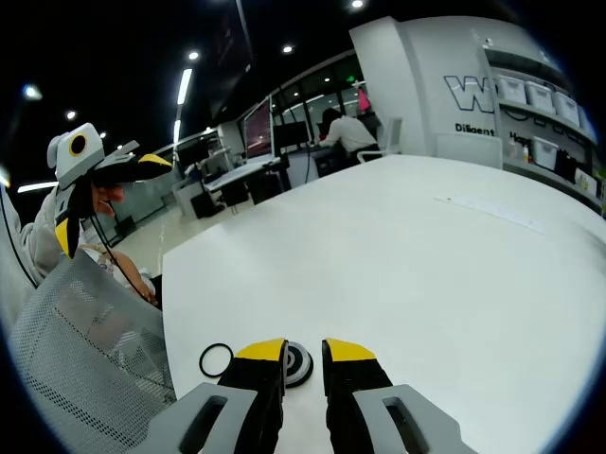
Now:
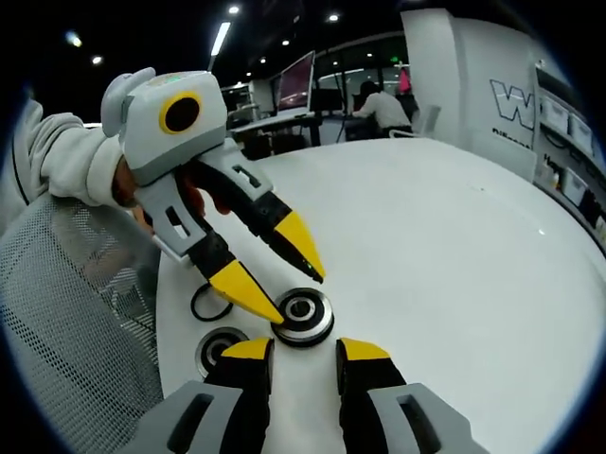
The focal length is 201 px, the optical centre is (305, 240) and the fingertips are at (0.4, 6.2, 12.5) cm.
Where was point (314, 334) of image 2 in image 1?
[297, 377]
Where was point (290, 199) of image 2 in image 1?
[271, 247]
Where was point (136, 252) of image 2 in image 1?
[135, 317]
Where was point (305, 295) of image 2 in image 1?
[288, 349]
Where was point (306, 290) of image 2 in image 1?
[287, 344]
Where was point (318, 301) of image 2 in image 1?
[298, 352]
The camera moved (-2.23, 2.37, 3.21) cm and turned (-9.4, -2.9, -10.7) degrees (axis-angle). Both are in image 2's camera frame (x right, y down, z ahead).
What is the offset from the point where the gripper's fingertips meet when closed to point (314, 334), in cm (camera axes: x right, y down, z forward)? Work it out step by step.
Match in image 1: (297, 377)
Lens distortion: too large to triangulate
Depth by eye ≈ 11.3 cm
Right of the camera ≈ 0.5 cm
Down from the camera ≈ 5.8 cm
From the fingertips = (right, down, depth) - fingertips = (0.5, 5.8, 11.3) - (0.4, 6.2, 12.5) = (0.1, -0.4, -1.2) cm
Is that point where the fingertips would close? yes
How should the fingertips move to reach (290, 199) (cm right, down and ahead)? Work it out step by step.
Match in image 1: (271, 247)
Lens distortion: too large to triangulate
Depth by eye ≈ 30.0 cm
Right of the camera = (x - centre x) * depth / focal length = (290 - 305) * 30.0 / 201 = -2.2 cm
Down from the camera = (y - centre y) * depth / focal length = (199 - 240) * 30.0 / 201 = -6.1 cm
From the fingertips = (right, down, depth) - fingertips = (-2.2, -6.1, 30.0) - (0.4, 6.2, 12.5) = (-2.6, -12.3, 17.5) cm
Is that point where the fingertips would close? no
